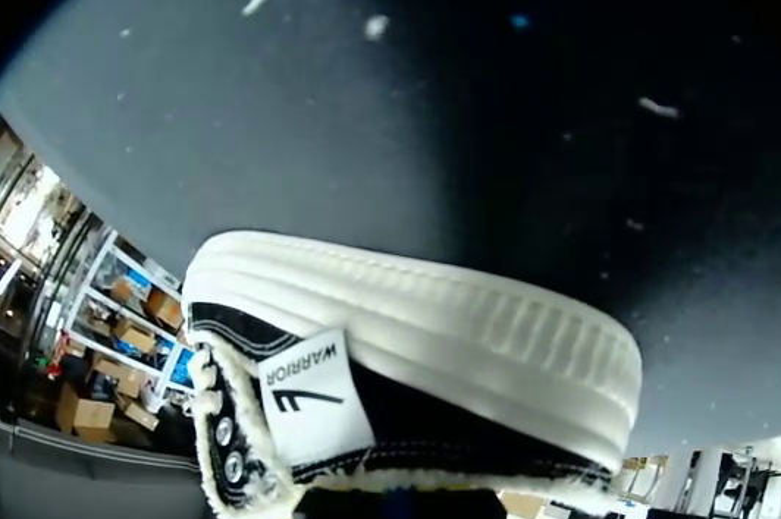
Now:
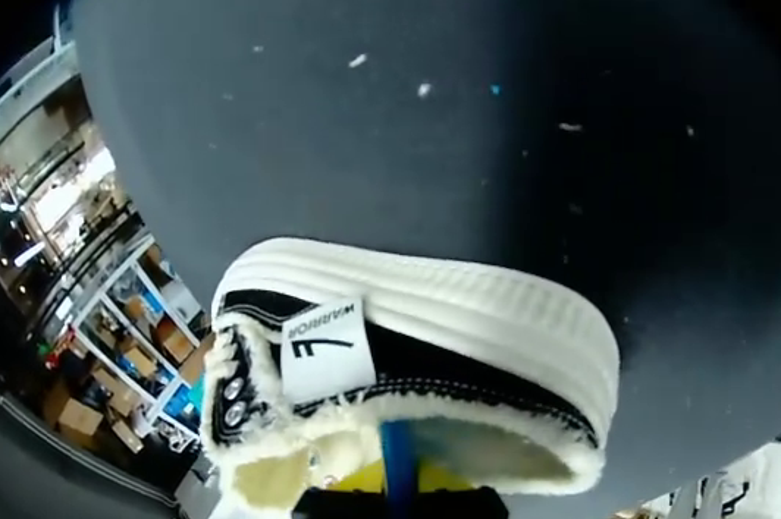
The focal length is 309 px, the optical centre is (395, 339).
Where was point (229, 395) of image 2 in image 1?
[222, 439]
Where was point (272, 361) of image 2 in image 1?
[257, 405]
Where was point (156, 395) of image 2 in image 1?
[160, 367]
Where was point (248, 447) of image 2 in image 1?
[256, 515]
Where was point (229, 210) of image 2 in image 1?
[175, 213]
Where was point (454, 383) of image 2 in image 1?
[461, 447]
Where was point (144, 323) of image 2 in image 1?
[134, 301]
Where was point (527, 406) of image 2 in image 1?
[540, 467]
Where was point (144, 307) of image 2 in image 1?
[131, 285]
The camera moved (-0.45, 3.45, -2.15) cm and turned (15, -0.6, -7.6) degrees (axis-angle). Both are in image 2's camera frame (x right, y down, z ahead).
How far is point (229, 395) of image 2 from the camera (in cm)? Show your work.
Same point in image 1: (222, 439)
Lens distortion: too large to triangulate
Depth by eye ≈ 11.6 cm
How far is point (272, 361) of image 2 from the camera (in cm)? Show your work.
Same point in image 1: (257, 405)
Lens distortion: too large to triangulate
Depth by eye ≈ 11.7 cm
